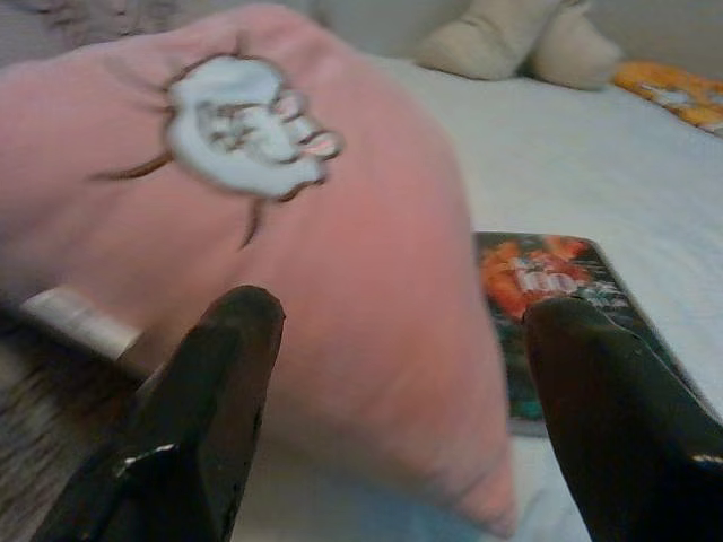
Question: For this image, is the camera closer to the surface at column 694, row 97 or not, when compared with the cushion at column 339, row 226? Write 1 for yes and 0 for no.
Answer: 0

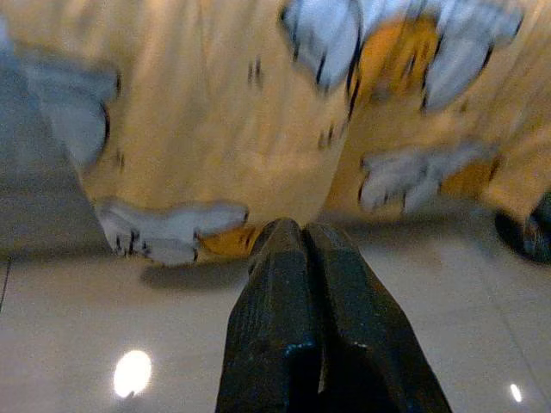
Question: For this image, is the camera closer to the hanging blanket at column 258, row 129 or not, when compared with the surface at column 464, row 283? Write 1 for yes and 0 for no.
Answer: 1

